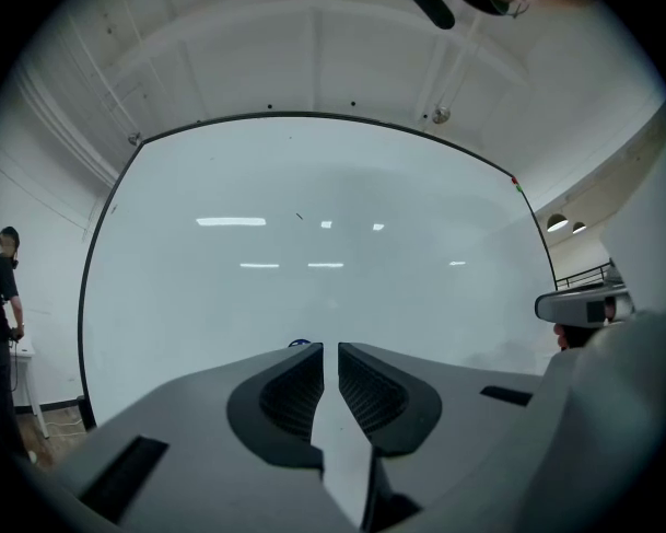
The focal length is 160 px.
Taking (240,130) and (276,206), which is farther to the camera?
(240,130)

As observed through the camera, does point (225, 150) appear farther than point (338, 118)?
No

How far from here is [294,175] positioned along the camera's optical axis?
21.1cm

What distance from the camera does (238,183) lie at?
0.196 meters

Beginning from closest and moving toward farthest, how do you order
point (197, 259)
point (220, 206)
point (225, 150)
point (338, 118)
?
point (197, 259) → point (220, 206) → point (225, 150) → point (338, 118)

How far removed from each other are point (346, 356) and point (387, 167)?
27.8cm

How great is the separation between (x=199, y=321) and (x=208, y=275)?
2.03 inches

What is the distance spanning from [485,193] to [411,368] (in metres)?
0.450

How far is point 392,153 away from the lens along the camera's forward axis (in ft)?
0.843

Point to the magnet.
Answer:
[302,342]

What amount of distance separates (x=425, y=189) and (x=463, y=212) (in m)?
0.087

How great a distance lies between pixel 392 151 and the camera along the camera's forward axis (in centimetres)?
25.9

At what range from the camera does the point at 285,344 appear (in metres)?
0.156

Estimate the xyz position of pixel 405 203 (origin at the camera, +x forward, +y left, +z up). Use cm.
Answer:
(22.7, -10.9, 9.6)

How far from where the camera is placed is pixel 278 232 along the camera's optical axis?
186 mm

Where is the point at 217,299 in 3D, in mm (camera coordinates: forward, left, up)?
(157, 125, -36)

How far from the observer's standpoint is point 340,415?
0.468 feet

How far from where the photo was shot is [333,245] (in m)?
0.192
